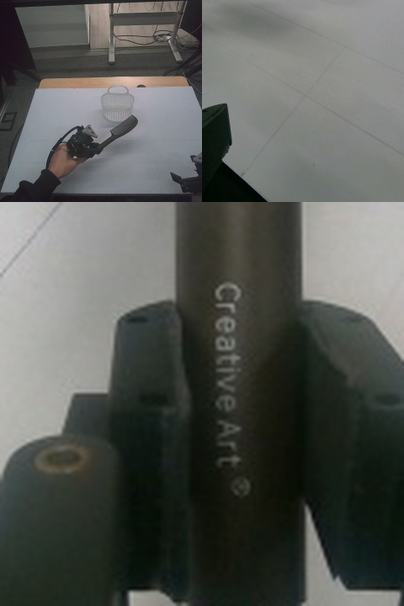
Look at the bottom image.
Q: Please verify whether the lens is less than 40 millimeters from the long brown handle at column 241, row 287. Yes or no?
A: No.
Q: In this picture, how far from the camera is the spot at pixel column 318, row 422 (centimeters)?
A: 9.4 centimeters.
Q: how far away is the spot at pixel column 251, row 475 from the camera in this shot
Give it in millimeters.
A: 96 millimeters.
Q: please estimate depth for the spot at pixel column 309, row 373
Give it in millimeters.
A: 97 millimeters.
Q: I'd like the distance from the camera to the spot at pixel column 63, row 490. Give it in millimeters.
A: 73 millimeters.
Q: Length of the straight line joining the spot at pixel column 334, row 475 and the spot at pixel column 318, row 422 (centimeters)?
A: 0.9 centimeters.
